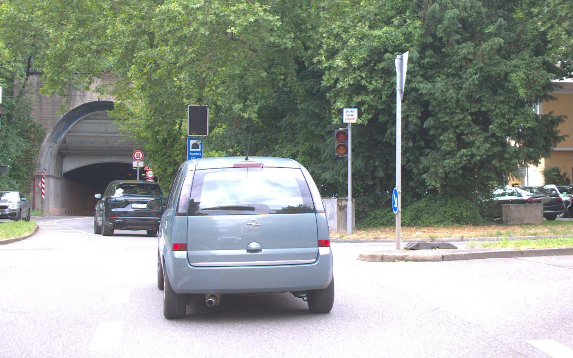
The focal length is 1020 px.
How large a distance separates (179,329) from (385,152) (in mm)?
22019

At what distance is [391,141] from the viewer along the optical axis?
97.5ft

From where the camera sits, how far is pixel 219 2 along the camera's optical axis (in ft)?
98.9

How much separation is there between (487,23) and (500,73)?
4.75 feet

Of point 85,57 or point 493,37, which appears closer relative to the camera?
point 493,37

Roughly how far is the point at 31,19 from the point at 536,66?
76.0ft

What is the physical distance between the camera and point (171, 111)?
38373 millimetres

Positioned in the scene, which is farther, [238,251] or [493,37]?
[493,37]

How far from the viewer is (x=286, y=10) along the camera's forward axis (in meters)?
30.2

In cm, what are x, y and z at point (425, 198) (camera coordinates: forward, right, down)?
(3128, 432, 72)

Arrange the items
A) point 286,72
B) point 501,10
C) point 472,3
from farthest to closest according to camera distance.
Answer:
point 286,72
point 501,10
point 472,3

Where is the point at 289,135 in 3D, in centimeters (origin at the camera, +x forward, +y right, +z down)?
(3427, 15, -133)

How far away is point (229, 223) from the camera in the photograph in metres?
9.06

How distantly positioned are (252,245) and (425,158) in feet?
69.4

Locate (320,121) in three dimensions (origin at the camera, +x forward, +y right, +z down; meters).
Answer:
(31.75, 1.12, -1.65)

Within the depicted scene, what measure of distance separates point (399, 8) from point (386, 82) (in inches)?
93.4

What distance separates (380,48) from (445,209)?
17.2ft

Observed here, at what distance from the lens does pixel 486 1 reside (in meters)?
29.7

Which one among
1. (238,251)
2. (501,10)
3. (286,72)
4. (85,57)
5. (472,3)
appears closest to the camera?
(238,251)

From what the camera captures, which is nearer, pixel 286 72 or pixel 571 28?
pixel 571 28

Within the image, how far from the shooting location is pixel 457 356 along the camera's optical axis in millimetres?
8186

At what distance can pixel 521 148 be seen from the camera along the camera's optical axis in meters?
27.7

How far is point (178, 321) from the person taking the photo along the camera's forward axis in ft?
30.7
